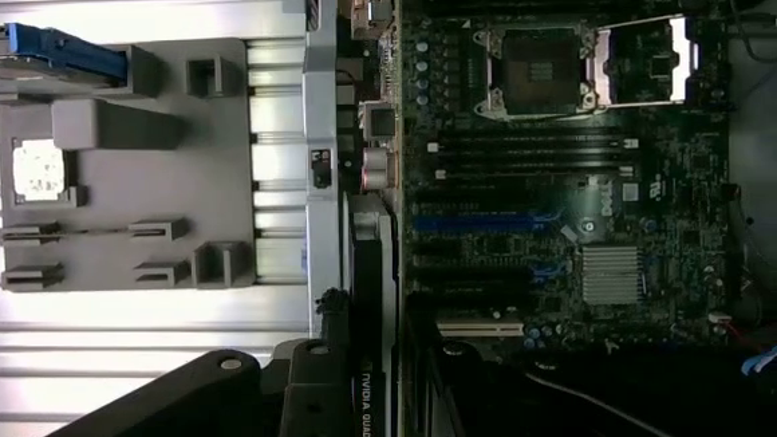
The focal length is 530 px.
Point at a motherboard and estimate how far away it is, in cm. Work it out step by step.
Pixel: (564, 133)
Opposite edges: (564, 7), (564, 347)
Size in pixels = 347 - 7 = 340 px
Actual size ~ 26.6 cm
Depth = focal length * actual size / size in pixels = 530 * 26.6 / 340 = 41.5 cm
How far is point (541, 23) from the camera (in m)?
0.409
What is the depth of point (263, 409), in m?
0.100
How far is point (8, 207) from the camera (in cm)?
45.1
